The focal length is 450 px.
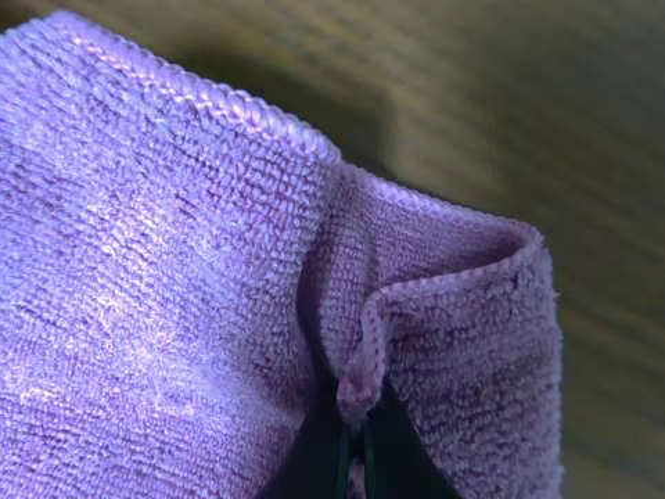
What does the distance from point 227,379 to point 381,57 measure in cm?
8.5

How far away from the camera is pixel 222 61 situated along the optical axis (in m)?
0.11

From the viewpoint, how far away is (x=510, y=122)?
0.11 m

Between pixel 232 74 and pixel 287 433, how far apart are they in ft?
0.28

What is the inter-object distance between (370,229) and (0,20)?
3.82 inches

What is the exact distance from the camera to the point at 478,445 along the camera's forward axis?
103 mm

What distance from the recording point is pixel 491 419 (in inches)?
4.05

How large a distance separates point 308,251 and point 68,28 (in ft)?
0.21

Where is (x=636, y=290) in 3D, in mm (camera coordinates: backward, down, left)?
(-115, 11, -81)

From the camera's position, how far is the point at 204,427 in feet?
0.34

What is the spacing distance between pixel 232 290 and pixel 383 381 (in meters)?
0.04

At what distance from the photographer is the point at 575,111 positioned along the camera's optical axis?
11.5cm

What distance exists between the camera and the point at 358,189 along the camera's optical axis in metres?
0.10

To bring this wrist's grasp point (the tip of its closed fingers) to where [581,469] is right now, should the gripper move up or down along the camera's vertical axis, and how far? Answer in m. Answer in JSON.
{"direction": "down", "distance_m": 0.022}

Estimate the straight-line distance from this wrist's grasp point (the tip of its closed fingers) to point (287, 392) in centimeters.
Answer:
1.5

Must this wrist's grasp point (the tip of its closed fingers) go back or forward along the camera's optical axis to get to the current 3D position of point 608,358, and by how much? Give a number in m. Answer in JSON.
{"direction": "forward", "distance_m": 0.019}

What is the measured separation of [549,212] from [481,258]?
0.03m

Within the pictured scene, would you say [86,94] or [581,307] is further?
[581,307]

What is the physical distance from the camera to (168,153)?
9.4cm

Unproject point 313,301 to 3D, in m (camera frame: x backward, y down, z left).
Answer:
(-0.102, 0.012, 0.004)

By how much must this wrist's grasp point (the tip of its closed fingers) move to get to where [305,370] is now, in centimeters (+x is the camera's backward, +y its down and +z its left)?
(-0.7, -0.7, 0.9)

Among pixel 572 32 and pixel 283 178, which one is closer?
pixel 283 178

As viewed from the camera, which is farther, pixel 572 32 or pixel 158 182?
pixel 572 32

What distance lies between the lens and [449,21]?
113mm

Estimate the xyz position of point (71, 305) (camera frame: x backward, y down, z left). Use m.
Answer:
(-0.098, 0.012, 0.056)
